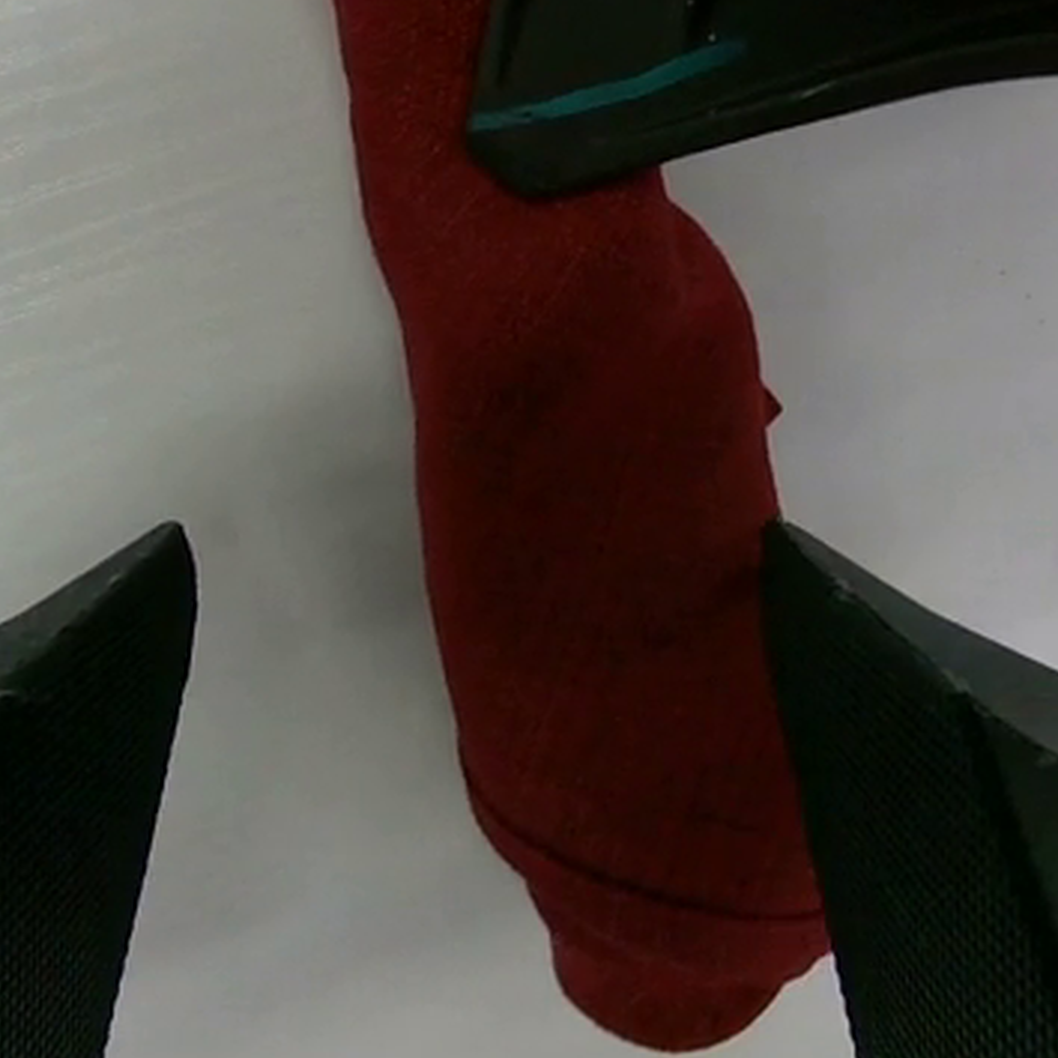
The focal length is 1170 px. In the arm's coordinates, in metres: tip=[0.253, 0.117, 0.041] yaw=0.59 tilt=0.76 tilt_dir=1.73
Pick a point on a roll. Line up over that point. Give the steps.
Roll: pixel (581, 443)
Where the gripper would land: (451, 533)
Offset right in the image ≈ 0.014 m
Offset up in the image ≈ 0.012 m
Image right, in the arm's axes = (cos(yaw), sin(yaw)) = (cos(0.59), sin(0.59)) = (0.831, 0.556)
Image up, in the arm's axes = (-sin(yaw), cos(yaw)) = (-0.556, 0.831)
Move = offset right × image right + offset up × image up = 0.014 × (0.831, 0.556) + 0.012 × (-0.556, 0.831) = (0.005, 0.018) m
Target = tip + move = (0.253, 0.117) + (0.005, 0.018) = (0.258, 0.135) m
Distance to move = √(0.005² + 0.018²) = 0.019 m
Lined up already (within 0.02 m)? 0.019 < 0.02, so yes
